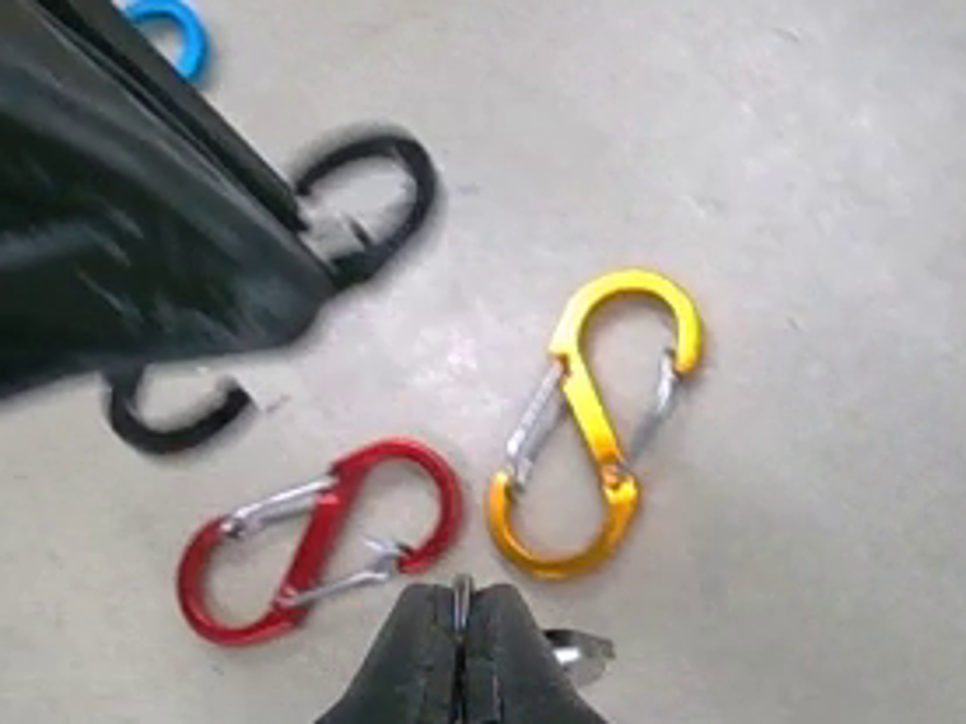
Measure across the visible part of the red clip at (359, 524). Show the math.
Physical span ≈ 5.1 cm
Edge pixels: (185, 608), (456, 478)
Span in pixels = √((456 - 185)² + (608 - 478)²) = 301 px
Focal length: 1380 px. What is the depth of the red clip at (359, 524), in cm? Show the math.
Depth = focal length · physical span / span in pixels = 1380 · 5.1 / 301 = 23.4 cm
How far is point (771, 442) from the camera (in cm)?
21.1
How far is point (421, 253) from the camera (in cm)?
23.7
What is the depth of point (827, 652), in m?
0.20
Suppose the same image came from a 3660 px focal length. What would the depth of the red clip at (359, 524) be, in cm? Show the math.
Depth = focal length · physical span / span in pixels = 3660 · 5.1 / 301 = 62.0 cm
